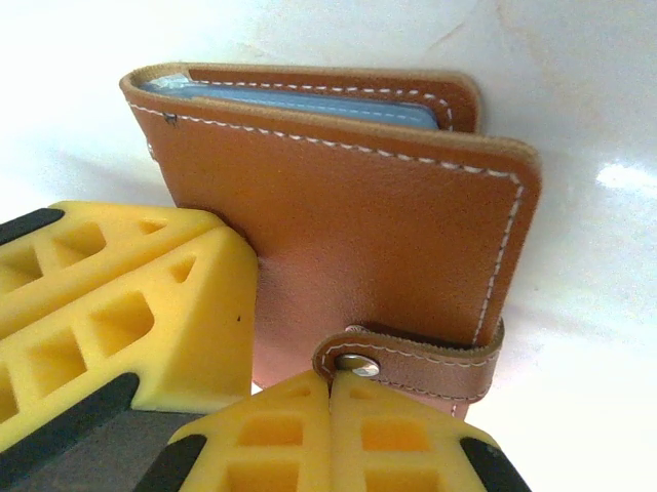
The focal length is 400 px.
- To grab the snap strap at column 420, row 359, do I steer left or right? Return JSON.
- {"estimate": "right"}
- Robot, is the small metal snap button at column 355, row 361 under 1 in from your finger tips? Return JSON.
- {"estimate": true}
